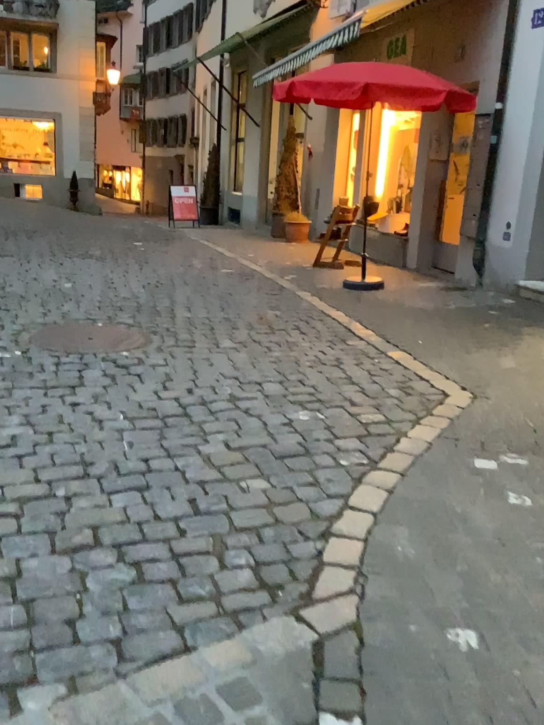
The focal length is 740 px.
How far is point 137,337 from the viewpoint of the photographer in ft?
16.3

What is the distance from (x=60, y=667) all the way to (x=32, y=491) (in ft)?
3.34

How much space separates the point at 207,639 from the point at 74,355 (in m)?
2.77

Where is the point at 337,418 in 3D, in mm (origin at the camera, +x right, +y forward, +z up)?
(339, 3836, -288)

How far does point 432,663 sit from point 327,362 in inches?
112

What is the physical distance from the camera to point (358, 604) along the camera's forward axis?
2276mm

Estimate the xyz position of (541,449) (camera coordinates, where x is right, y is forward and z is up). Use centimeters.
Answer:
(127, 350, -41)

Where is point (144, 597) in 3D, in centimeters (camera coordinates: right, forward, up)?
(-39, 227, -71)

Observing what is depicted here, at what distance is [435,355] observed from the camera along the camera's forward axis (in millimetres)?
4960

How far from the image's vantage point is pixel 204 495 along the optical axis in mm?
2945

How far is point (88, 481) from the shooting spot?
2.96m

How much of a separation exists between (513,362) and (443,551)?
8.27 feet

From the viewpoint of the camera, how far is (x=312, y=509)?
9.47ft

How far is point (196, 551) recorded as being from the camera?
254 cm

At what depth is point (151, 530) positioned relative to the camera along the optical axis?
8.70ft

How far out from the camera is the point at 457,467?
10.8 ft
